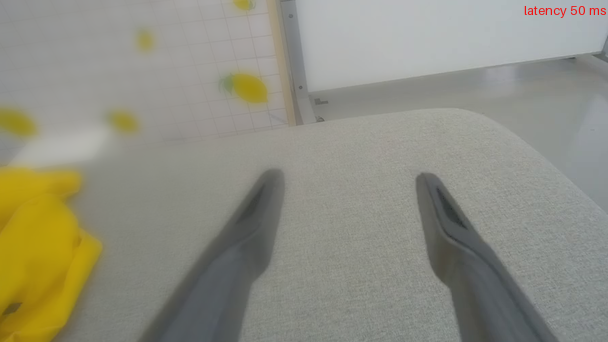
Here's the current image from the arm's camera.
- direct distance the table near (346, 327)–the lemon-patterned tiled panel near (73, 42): 33 in
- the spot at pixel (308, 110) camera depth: 39 in
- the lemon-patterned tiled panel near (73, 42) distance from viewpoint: 30 in
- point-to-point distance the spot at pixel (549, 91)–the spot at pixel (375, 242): 45 in
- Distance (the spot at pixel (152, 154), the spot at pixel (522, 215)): 16 in
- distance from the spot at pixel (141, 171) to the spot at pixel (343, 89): 34 in
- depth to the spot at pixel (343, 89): 44 in
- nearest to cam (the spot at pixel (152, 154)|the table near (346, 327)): The table near (346, 327)
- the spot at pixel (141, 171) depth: 15 in
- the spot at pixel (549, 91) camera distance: 41 in
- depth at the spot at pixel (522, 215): 11 in
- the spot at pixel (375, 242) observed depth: 10 in
